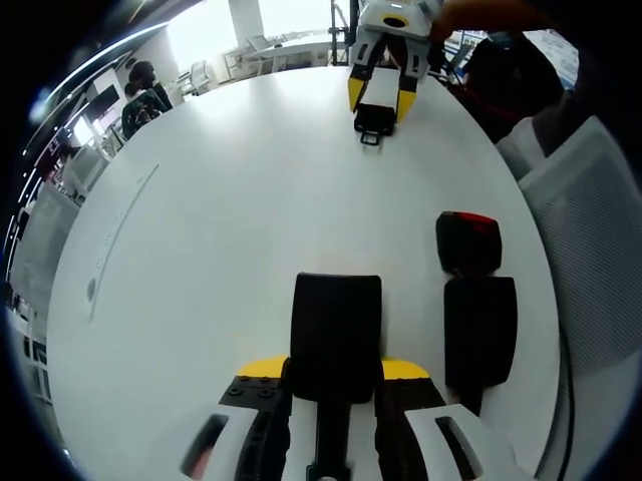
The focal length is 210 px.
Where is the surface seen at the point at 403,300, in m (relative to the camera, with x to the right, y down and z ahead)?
(0.051, 0.031, 0.141)

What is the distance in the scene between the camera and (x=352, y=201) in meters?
0.181

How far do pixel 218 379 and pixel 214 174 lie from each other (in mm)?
222

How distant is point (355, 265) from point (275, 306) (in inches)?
2.57

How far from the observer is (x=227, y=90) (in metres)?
0.405

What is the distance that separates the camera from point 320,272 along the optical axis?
15.5 centimetres

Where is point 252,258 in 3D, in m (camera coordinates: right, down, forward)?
(-0.064, 0.002, 0.163)

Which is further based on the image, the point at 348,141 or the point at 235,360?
the point at 348,141

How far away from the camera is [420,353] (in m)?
0.124

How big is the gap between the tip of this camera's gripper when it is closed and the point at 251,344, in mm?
63

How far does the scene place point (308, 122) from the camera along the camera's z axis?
25.0 centimetres

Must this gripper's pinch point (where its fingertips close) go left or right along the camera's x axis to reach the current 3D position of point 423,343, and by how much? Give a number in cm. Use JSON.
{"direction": "right", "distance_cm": 6.0}

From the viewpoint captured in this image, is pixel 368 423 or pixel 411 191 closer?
pixel 368 423

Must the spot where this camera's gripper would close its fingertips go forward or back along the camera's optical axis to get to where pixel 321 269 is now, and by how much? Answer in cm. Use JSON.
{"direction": "forward", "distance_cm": 4.0}

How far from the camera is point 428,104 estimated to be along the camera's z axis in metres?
0.276

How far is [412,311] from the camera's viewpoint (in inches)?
5.40

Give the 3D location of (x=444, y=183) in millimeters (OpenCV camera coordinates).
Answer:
(117, -74, 187)

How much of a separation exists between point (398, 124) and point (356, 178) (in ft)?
0.435

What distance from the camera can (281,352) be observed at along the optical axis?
0.429 ft

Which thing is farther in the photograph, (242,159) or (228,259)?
(242,159)

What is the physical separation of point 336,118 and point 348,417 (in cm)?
32.5

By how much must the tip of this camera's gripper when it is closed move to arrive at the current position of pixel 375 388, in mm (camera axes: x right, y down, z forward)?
(19, 9, -24)

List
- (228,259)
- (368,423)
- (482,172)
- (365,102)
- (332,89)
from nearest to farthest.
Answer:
1. (368,423)
2. (228,259)
3. (482,172)
4. (365,102)
5. (332,89)

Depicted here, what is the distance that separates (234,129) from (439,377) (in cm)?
39.3

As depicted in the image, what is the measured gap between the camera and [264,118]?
0.887ft

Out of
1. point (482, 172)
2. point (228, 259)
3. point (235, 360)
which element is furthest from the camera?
point (482, 172)

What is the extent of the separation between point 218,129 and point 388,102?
0.290m
